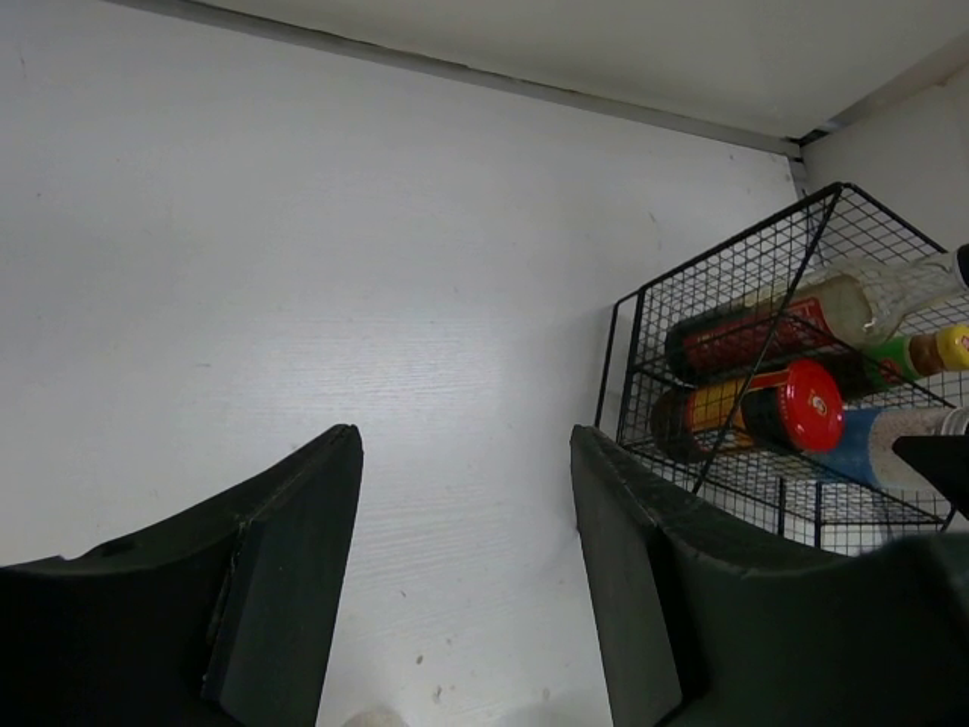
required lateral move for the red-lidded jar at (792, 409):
Right
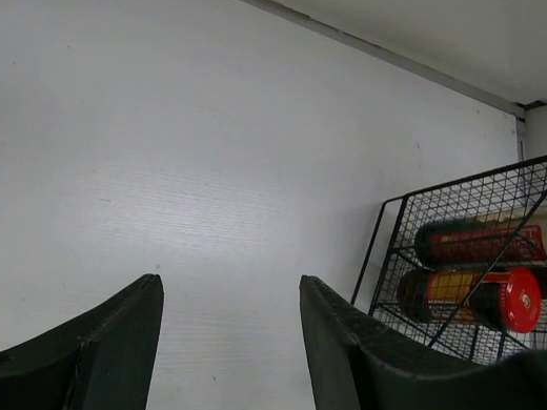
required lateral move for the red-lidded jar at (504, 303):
Right
